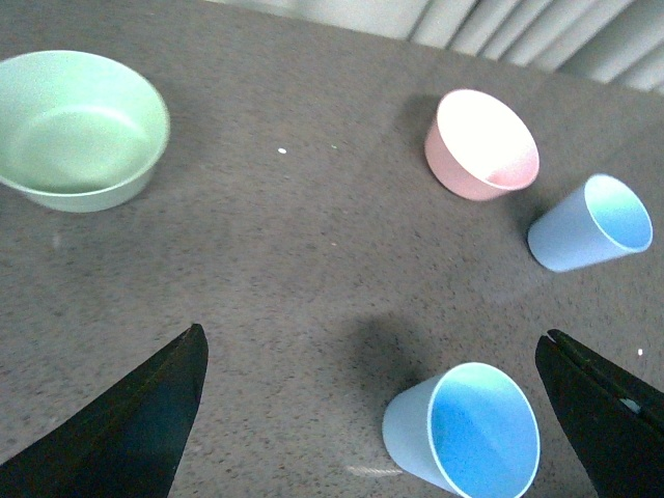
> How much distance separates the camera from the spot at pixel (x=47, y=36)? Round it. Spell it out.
thirty-five centimetres
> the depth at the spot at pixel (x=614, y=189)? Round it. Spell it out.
forty centimetres
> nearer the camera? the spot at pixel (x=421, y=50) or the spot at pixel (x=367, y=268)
the spot at pixel (x=367, y=268)
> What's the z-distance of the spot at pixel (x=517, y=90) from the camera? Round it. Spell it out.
fifty-five centimetres
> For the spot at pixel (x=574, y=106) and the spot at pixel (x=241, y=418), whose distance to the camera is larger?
the spot at pixel (x=574, y=106)
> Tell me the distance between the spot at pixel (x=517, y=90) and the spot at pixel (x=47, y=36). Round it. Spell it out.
fifty-three centimetres
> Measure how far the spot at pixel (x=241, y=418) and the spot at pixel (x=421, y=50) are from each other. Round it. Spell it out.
forty-eight centimetres
